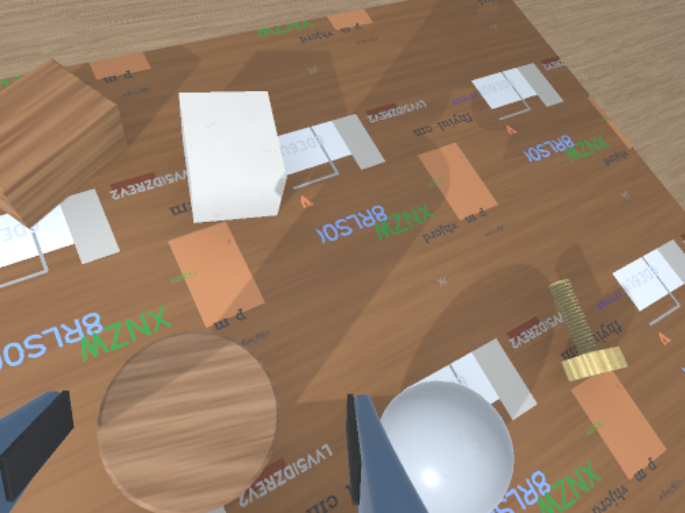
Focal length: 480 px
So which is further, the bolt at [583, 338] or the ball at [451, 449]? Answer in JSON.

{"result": "bolt"}

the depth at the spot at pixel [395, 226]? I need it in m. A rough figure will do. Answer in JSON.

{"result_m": 0.28}

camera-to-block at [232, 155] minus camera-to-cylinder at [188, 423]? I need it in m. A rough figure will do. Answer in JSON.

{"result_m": 0.10}

